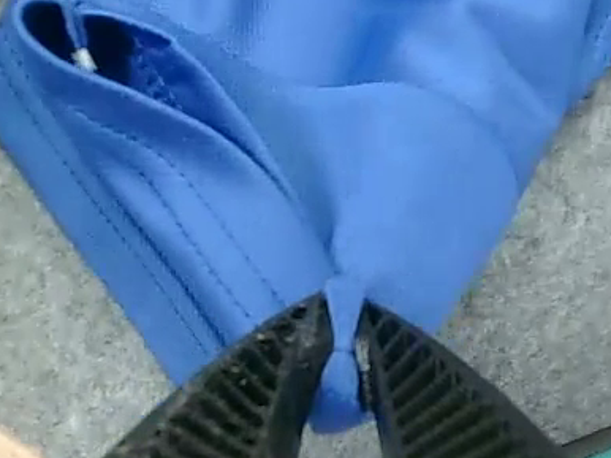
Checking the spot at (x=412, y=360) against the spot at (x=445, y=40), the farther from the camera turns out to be the spot at (x=445, y=40).
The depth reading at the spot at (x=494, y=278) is 22.3 centimeters.
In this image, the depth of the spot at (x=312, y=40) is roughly 20.1 centimeters.
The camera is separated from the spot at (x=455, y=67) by 18.4 centimeters.
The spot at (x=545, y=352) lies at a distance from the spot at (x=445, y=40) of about 10.8 centimeters.
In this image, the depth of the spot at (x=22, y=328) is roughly 20.0 centimeters.
